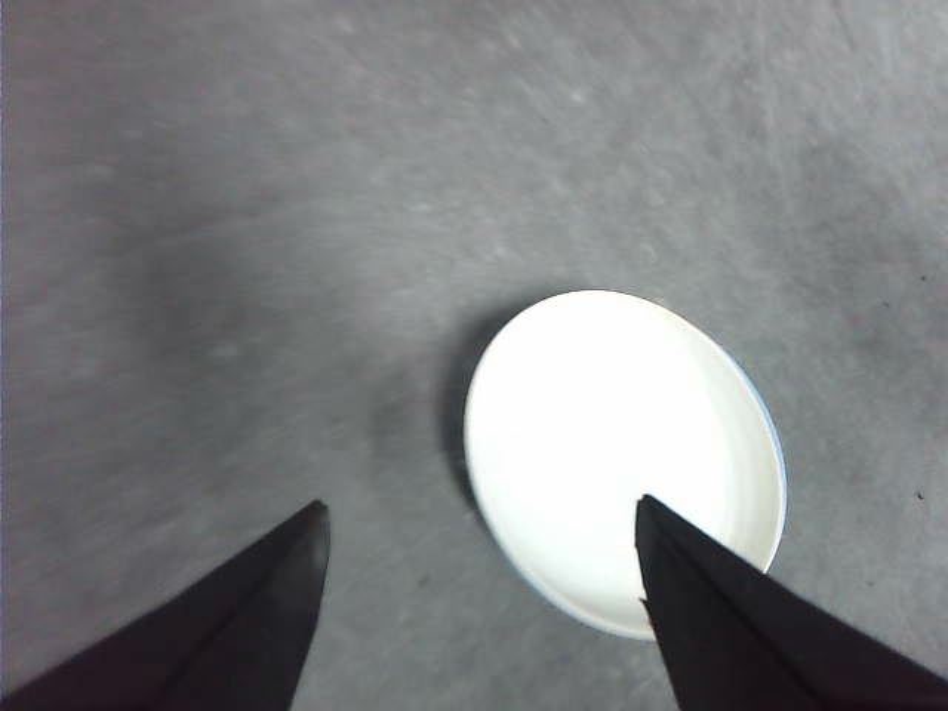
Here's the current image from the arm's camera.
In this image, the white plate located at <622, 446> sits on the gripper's right.
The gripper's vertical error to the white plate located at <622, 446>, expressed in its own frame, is 12.9 cm down.
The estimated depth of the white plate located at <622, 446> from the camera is 41.9 cm.
